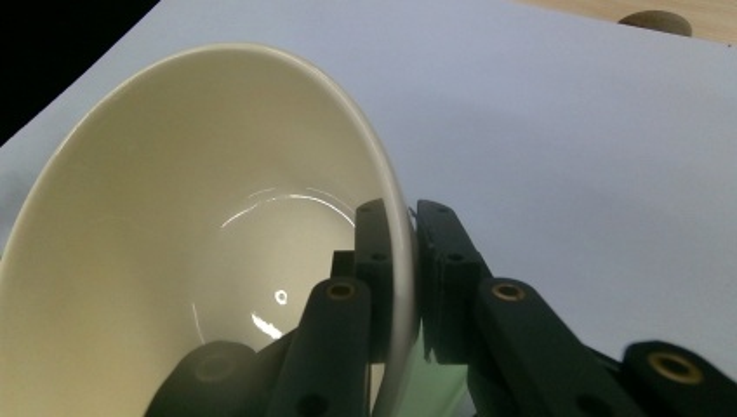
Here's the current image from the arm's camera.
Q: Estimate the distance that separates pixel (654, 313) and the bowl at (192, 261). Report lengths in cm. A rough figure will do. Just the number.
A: 22
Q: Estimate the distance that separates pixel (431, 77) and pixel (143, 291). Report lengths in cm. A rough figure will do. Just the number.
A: 24
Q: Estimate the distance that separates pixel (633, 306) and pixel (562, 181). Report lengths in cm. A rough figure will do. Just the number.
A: 8
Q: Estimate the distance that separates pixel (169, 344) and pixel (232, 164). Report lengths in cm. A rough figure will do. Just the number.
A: 8
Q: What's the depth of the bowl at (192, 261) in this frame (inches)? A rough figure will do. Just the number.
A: 6
